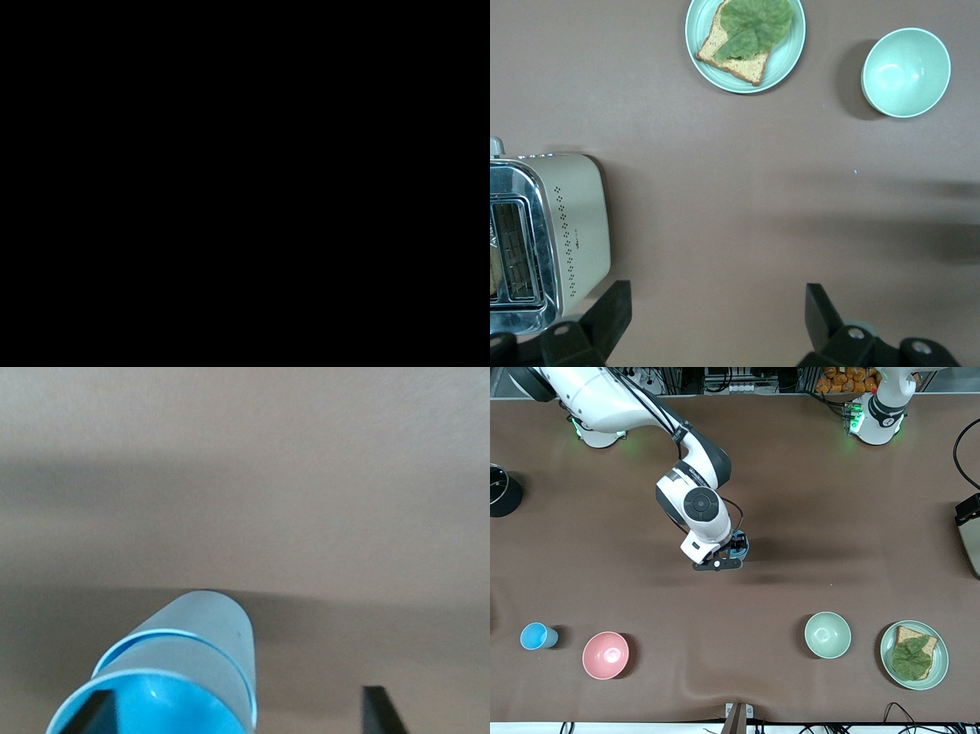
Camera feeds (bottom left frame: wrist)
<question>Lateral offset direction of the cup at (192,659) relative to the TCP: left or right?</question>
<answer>left</answer>
